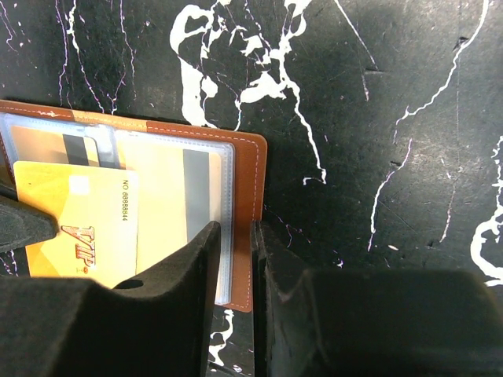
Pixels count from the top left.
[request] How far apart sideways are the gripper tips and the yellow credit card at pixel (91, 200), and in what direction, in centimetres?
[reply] left 7.1 cm
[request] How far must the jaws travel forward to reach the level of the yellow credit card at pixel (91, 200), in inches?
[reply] around 0.5 in
